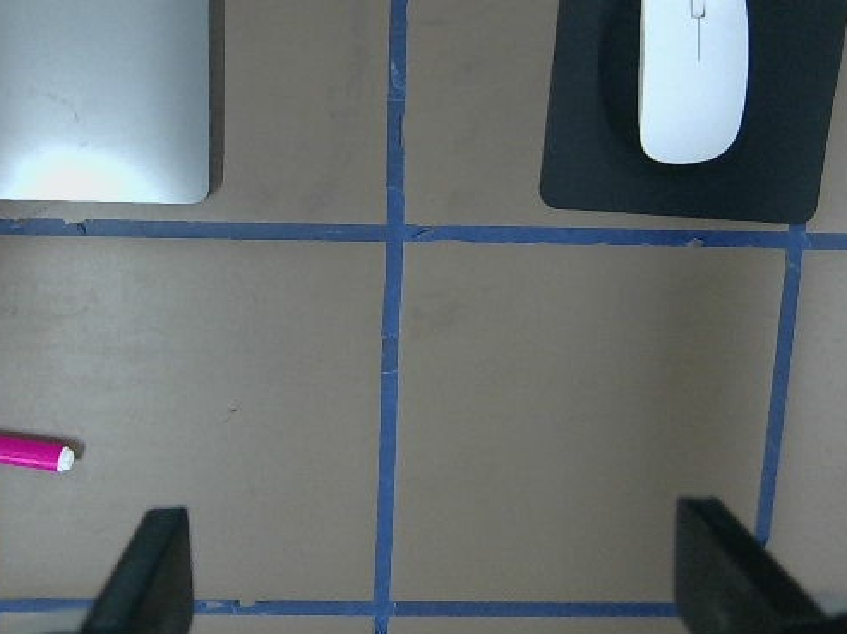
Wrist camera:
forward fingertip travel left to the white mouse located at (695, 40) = 0.28 m
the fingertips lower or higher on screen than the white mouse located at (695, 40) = lower
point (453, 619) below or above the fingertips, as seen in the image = below
